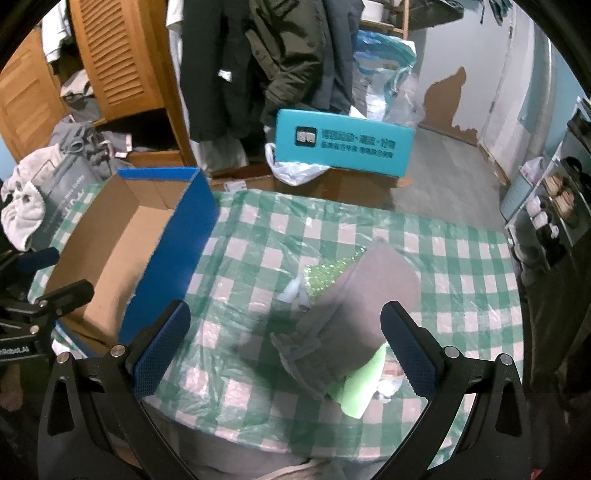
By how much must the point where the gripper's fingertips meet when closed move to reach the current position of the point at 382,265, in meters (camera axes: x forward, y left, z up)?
(0.132, -0.117, 0.004)

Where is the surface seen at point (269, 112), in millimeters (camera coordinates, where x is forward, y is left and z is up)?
(486, 39, 304)

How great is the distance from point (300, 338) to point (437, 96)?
171.5 cm

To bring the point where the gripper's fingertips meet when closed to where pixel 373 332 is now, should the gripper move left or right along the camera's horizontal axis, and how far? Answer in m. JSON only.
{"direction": "right", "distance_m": 0.092}

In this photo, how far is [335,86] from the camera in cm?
46.6

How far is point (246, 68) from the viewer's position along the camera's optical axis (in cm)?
45.7

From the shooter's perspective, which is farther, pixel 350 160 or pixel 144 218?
pixel 350 160

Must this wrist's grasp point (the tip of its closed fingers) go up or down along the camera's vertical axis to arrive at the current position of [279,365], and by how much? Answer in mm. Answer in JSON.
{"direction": "down", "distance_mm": 129}

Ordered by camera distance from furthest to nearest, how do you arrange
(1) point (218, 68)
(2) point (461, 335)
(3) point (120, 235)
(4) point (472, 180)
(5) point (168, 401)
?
(4) point (472, 180) → (1) point (218, 68) → (3) point (120, 235) → (2) point (461, 335) → (5) point (168, 401)

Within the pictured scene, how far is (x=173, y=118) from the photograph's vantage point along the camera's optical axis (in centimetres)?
68.6

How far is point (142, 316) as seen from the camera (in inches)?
8.55

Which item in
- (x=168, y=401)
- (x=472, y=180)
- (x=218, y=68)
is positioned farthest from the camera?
(x=472, y=180)

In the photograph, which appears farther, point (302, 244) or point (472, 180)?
point (472, 180)

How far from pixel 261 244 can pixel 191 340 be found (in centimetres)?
18.3

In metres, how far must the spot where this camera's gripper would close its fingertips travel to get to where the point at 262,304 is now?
0.196

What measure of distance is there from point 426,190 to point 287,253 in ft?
3.054

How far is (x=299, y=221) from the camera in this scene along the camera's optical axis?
1.268ft

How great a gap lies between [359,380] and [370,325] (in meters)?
0.073

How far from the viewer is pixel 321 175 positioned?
584mm

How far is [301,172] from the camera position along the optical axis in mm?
550

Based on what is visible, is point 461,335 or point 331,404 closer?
point 331,404

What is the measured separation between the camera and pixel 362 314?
0.227 metres

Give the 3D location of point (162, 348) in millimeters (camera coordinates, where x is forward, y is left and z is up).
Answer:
(74, 49, -44)

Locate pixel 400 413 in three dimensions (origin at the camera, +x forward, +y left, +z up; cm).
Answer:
(20.7, -15.1, -23.2)

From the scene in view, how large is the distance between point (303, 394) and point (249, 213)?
0.295 meters

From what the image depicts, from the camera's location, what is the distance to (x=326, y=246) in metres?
0.365

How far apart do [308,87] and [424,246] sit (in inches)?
16.82
